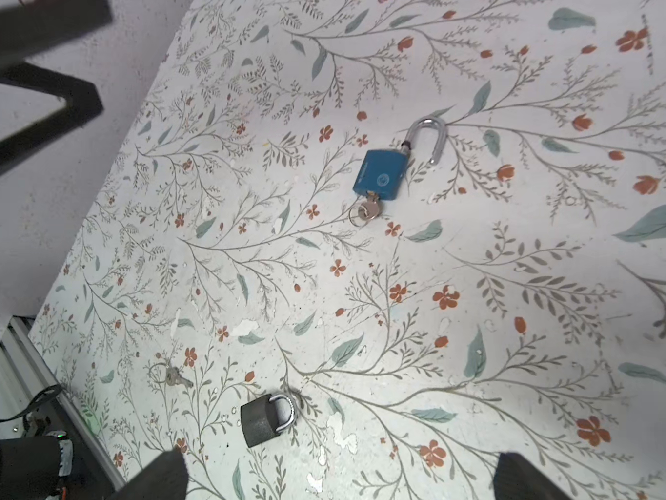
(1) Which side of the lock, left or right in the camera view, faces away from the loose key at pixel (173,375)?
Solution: right
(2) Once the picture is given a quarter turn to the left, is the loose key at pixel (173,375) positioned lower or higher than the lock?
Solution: lower
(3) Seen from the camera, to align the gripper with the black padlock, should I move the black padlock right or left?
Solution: right
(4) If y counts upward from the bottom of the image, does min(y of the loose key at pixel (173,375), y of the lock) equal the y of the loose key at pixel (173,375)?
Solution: yes
